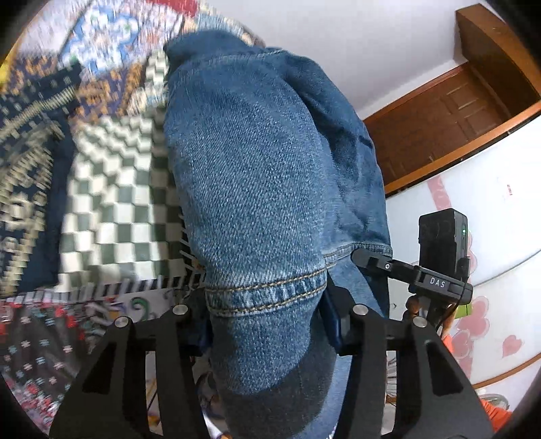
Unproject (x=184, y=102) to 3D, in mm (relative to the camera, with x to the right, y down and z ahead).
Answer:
(-54, -72, 107)

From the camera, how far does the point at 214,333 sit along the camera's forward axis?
0.08 m

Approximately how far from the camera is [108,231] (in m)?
0.12

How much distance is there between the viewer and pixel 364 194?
6.19 inches

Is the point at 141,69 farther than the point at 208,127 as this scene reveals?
Yes

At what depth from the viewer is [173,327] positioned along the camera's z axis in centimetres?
6.8

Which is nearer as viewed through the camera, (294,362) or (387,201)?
(294,362)

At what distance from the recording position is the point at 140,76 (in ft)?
0.64

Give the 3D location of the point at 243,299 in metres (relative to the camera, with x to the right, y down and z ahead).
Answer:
(-0.012, 0.034, 0.082)

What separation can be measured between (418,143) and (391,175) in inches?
16.34

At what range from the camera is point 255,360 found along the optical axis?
78mm

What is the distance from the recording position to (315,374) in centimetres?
8.7

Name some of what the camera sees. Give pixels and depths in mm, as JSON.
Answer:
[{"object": "denim garment", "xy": [256, 188], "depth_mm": 98}]

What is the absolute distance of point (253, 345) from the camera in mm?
79

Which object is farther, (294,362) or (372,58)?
(372,58)

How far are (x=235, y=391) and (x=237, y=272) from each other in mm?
63

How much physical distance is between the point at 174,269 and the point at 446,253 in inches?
11.01

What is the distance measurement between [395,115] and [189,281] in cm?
217.2
